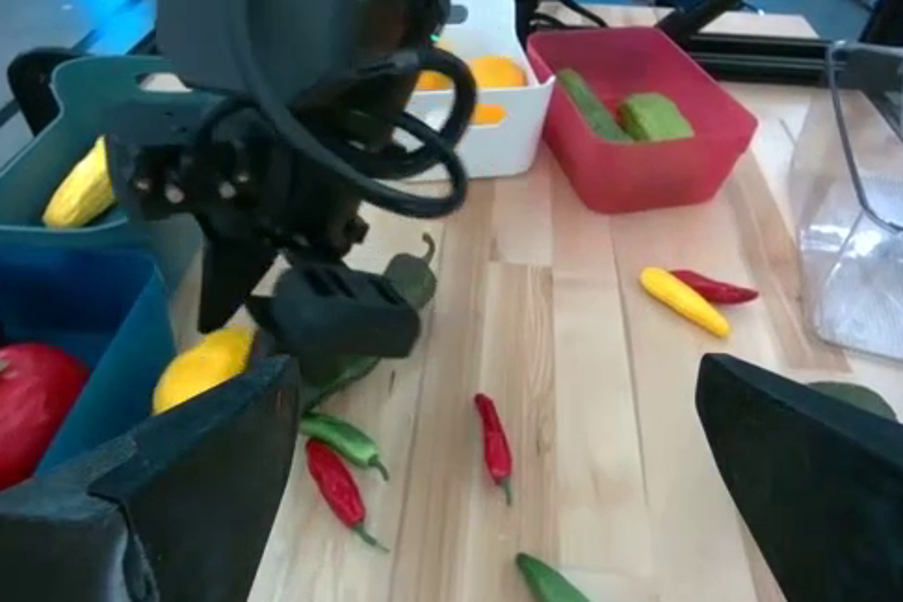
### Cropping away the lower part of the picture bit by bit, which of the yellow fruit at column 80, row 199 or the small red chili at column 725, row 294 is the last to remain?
the yellow fruit

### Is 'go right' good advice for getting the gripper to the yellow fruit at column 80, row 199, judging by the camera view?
no

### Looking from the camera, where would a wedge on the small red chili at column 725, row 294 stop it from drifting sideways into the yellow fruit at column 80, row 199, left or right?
left

